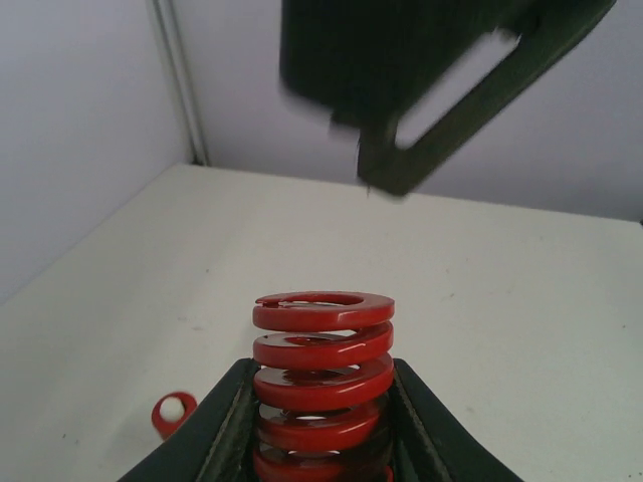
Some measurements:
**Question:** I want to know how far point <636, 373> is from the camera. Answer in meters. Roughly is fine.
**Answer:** Roughly 0.34 meters from the viewpoint.

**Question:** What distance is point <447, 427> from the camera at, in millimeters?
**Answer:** 68 millimeters, roughly.

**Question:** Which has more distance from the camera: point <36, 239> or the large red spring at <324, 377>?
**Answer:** point <36, 239>

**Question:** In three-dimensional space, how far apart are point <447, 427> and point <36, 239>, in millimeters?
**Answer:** approx 530 millimeters

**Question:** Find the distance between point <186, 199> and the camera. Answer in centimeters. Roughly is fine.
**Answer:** Roughly 59 centimeters.

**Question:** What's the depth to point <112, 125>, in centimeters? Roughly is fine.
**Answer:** That's 54 centimeters.

